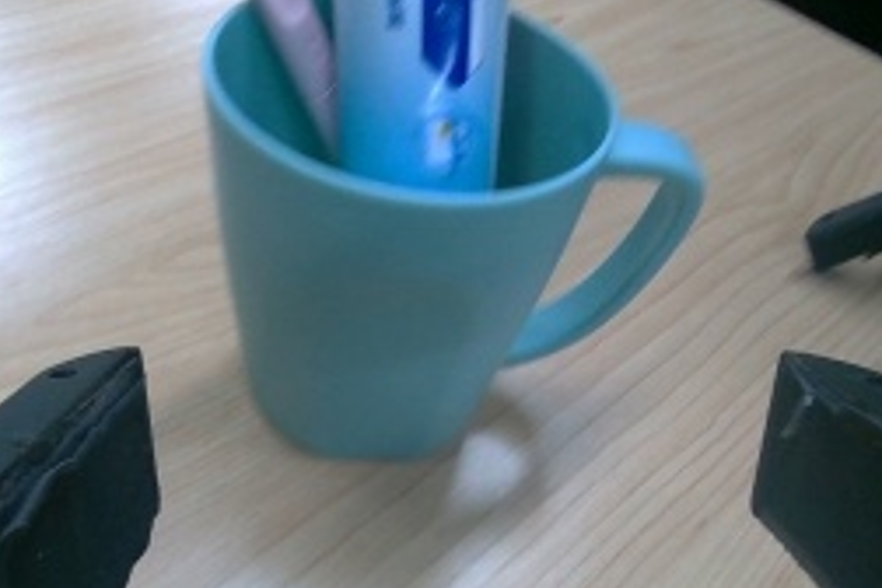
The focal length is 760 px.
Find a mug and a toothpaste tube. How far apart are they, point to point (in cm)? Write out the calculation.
Mug: pixel (390, 274), depth ≈ 15.4 cm
Toothpaste tube: pixel (421, 29), depth ≈ 15.3 cm
Gap in the image plane ≈ 5.0 cm
Depth gap = 15.4 − 15.3 = 0.1 cm
Straight-line distance = √(gap in the image plane² + depth gap²) = √(5.0² + 0.1²) = 5.0 cm
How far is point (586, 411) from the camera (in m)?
0.243
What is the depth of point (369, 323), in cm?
16.8
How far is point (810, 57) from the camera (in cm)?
42.8
